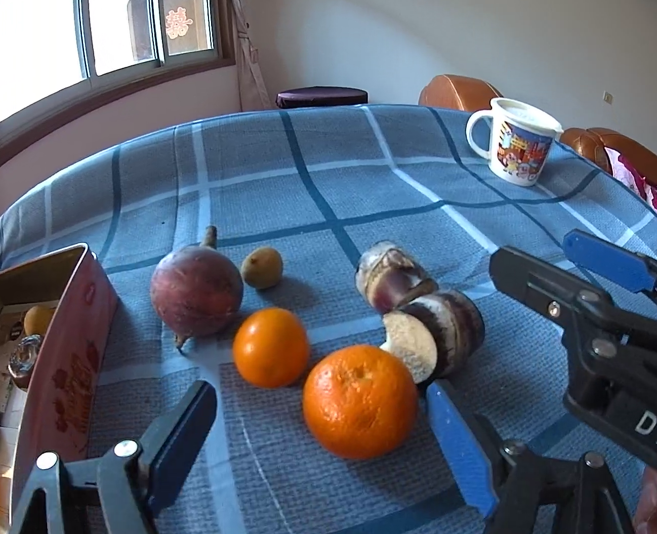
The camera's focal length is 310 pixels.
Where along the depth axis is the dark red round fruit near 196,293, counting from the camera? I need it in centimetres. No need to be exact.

13

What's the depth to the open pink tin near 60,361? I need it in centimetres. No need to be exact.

11

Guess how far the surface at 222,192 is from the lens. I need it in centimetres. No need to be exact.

29

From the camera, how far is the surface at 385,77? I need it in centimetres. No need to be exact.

200

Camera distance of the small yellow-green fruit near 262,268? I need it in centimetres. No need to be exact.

18

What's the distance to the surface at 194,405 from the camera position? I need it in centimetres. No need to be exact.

9

